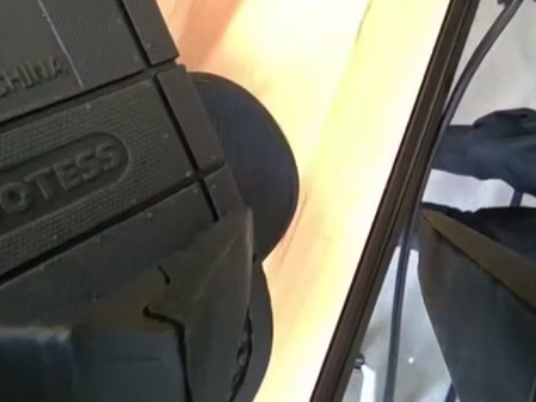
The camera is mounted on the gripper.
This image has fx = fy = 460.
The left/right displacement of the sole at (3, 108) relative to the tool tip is 3in left.
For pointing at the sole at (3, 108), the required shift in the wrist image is up.
